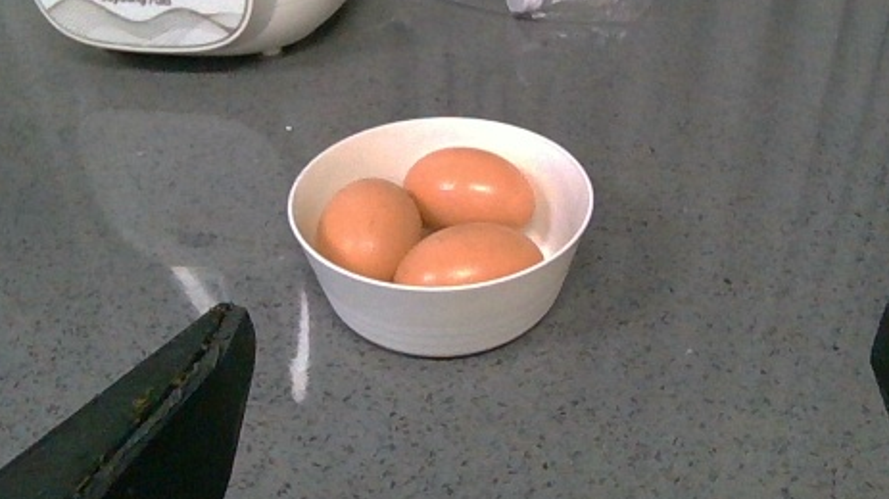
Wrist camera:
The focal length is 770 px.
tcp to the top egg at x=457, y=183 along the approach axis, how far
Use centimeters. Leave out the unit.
19.8
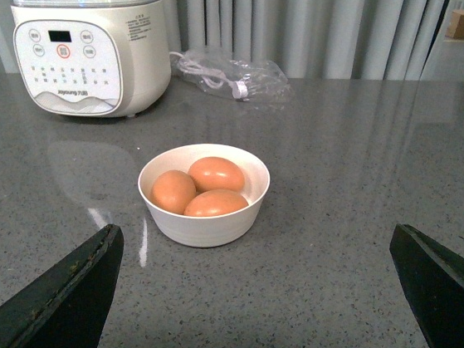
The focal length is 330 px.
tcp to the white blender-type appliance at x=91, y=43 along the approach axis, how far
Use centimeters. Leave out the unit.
37.5
